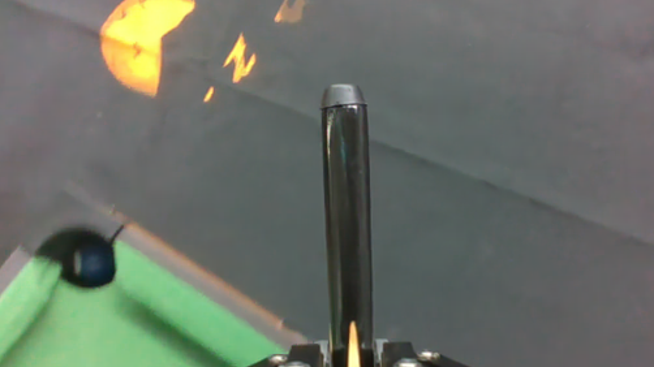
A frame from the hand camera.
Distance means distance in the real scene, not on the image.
[request] Distance of point (537, 314) relative to point (549, 353)? Reply in plain English.
[reply] The estimated distance from point (537, 314) to point (549, 353) is 25 millimetres.
[request] Let me check the distance from point (636, 259) to point (566, 342). Reply in plain English.
[reply] Measured in 3D, the distance from point (636, 259) to point (566, 342) is 75 millimetres.
[request] From the camera, how far is point (549, 353)? Reply in plain English.
[reply] Point (549, 353) appears at a camera distance of 369 millimetres.
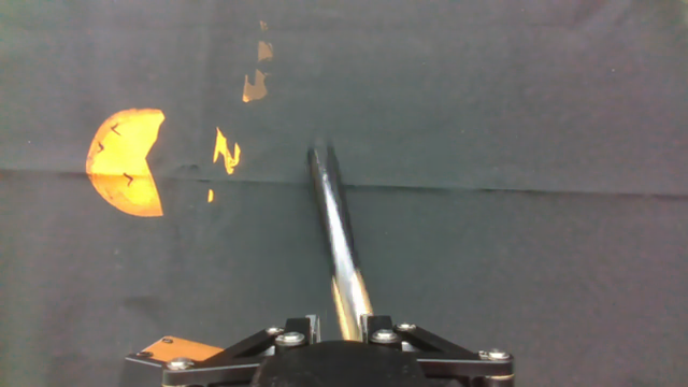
[request] Distance of point (203, 116) relative to point (328, 125)? Reply in plain English.
[reply] The estimated distance from point (203, 116) to point (328, 125) is 90 millimetres.
[request] Let me check the distance from point (506, 110) to point (621, 257). Reply in plain English.
[reply] Measured in 3D, the distance from point (506, 110) to point (621, 257) is 138 millimetres.
[request] From the camera, how far is point (621, 257)? Reply in plain English.
[reply] Point (621, 257) appears at a camera distance of 362 millimetres.
